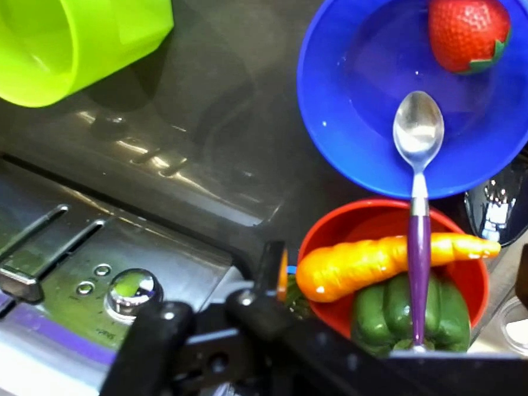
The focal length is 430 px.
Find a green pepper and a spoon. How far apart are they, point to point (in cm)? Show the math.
Green pepper: at (380, 323), depth: about 29.3 cm
Spoon: at (417, 125), depth: about 28.8 cm
Difference in the image plane: about 13.5 cm
Depth difference = 29.3 - 28.8 = 0.5 cm
Straight-line distance = sqrt(difference in the image plane^2 + depth difference^2) = sqrt(13.5^2 + 0.5^2) = 13.5 cm
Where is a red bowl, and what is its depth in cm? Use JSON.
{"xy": [370, 219], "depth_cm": 32.7}
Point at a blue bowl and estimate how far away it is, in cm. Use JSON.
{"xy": [367, 62], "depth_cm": 28.7}
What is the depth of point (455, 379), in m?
0.089
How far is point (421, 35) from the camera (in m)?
0.271
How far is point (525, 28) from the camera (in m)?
0.226
